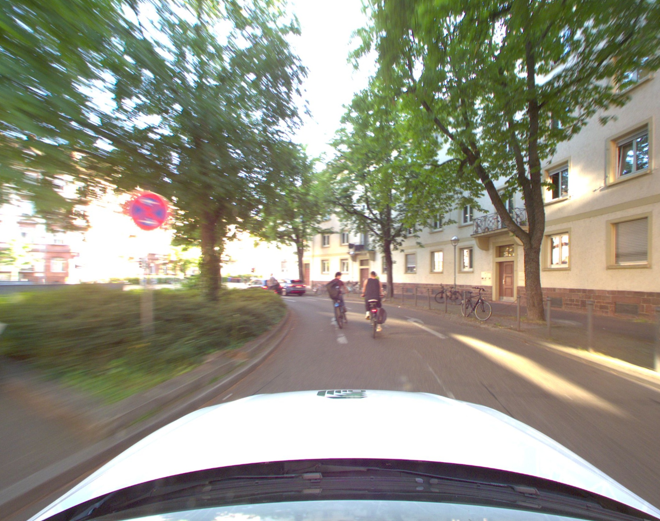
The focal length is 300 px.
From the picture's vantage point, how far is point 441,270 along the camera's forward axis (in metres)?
21.8

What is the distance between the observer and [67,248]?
138 ft

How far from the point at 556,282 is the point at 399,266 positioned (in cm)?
1353

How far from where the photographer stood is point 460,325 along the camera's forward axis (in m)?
9.49

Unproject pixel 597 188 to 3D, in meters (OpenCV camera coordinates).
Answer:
(10.26, -2.72, 11.33)

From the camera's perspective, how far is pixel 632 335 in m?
7.04

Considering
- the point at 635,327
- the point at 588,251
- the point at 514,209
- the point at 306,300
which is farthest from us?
the point at 306,300

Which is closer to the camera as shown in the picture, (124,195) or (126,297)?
(124,195)

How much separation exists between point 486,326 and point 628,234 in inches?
252

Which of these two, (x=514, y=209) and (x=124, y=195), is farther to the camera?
(x=514, y=209)

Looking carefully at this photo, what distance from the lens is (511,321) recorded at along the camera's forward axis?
9744 millimetres

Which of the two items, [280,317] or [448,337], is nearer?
[448,337]

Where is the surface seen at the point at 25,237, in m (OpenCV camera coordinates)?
(-42.74, -3.17, 43.39)

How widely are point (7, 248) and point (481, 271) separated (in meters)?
55.4

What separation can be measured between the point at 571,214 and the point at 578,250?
5.07ft

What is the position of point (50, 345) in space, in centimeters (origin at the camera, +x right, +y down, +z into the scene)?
(-395, 120, 428)

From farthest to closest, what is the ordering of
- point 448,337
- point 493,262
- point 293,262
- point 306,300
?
point 293,262
point 306,300
point 493,262
point 448,337

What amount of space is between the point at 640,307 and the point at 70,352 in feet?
48.9

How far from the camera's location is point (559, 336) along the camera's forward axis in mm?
7292

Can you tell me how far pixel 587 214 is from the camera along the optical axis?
11677mm

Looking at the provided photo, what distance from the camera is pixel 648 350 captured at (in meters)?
5.77

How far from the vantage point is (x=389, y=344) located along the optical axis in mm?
6753

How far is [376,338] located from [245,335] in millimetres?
3242
